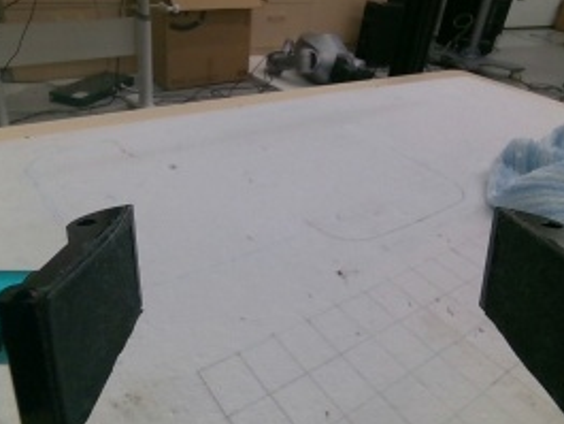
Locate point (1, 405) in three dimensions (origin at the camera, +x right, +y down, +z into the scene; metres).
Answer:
(-0.101, 0.070, 0.161)

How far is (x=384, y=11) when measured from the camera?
9.062ft

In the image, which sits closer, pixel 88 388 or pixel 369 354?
pixel 88 388

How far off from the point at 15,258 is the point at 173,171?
12.8cm

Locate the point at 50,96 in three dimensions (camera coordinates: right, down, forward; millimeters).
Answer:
(-1052, -520, 2037)

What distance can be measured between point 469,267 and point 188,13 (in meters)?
2.207

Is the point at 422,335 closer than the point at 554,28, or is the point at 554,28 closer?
the point at 422,335

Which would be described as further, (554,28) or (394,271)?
(554,28)

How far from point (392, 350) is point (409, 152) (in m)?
0.244

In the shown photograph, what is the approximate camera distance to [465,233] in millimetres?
306

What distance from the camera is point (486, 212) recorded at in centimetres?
33.7

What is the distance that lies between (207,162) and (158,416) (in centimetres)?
21.4

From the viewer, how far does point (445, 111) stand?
541mm

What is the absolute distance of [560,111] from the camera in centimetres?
61.0

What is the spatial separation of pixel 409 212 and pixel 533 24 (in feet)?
15.629

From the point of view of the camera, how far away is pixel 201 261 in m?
0.248

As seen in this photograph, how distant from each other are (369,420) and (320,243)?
11.5cm

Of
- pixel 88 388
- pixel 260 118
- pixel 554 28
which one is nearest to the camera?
pixel 88 388

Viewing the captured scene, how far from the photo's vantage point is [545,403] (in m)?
0.195

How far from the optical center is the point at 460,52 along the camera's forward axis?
3.402 metres

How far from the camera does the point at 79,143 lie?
0.352 metres

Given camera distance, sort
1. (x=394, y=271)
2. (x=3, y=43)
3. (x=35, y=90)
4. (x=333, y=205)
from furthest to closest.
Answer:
(x=35, y=90) > (x=3, y=43) > (x=333, y=205) > (x=394, y=271)

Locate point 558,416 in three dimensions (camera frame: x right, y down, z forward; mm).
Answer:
(112, 83, 190)
